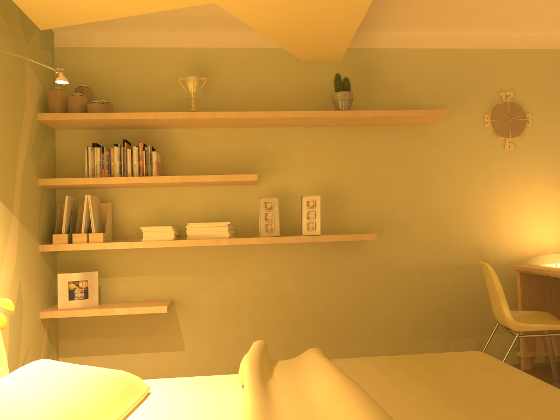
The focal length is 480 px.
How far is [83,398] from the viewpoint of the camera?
1544 mm

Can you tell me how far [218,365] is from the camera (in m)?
3.28

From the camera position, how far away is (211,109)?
132 inches

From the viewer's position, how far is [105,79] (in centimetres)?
329

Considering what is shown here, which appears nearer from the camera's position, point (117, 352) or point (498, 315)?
point (498, 315)

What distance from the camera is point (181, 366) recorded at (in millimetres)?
3258

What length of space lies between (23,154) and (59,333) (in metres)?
1.22

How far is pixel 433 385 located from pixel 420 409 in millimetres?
262

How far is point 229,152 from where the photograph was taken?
3.35 meters

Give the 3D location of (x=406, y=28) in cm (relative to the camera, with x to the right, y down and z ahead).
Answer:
(88, -127, 339)

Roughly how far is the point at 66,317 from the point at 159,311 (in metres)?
0.72

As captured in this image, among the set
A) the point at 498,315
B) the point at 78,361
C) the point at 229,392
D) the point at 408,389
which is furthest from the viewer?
the point at 78,361

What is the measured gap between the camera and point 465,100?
3.53 m

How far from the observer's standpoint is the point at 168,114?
9.93 feet

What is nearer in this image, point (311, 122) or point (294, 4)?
point (294, 4)

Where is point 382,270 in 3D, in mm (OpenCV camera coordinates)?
(723, 430, 3418)

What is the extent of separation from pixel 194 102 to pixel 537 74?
8.26ft

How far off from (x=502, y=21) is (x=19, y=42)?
3.07 meters

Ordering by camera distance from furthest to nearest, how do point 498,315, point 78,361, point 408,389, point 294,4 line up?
point 78,361, point 498,315, point 294,4, point 408,389

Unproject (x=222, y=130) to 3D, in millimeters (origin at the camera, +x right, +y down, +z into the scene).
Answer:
(-395, -550, 3354)

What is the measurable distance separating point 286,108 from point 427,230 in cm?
132

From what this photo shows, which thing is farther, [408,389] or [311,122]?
[311,122]

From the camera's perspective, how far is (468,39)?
11.7ft
